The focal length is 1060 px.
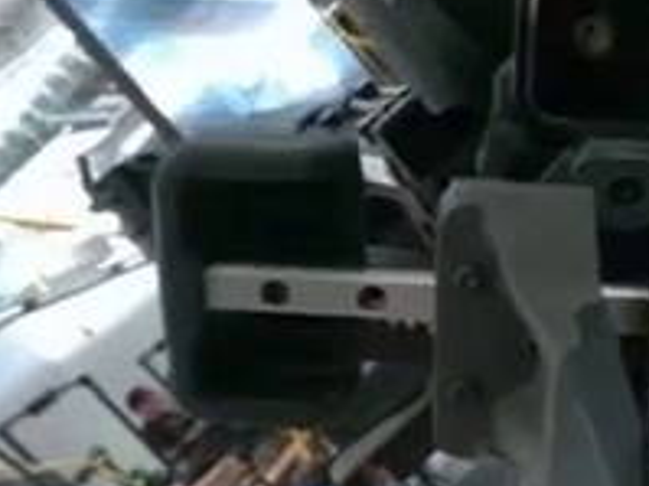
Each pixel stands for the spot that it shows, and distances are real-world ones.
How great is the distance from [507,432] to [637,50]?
83 millimetres

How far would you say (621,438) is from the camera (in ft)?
0.509

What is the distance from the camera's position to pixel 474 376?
204 millimetres

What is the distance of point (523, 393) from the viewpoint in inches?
7.72

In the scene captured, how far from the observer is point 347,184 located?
0.719 ft

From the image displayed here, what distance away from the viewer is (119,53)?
105.4cm

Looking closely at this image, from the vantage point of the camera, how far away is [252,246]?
0.741ft

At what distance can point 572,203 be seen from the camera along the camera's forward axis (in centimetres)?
19.7

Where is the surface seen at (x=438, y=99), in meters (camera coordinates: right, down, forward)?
(0.032, -0.039, 0.290)

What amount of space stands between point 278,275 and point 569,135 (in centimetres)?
6.8

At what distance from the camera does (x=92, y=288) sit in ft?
17.664

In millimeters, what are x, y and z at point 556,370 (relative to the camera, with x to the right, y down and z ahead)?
(40, 22, 177)

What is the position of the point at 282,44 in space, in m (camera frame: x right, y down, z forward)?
(-0.048, -0.258, 1.432)

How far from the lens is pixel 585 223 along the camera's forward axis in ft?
0.636

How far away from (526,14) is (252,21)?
122.0 cm

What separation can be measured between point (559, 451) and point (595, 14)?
0.091 metres
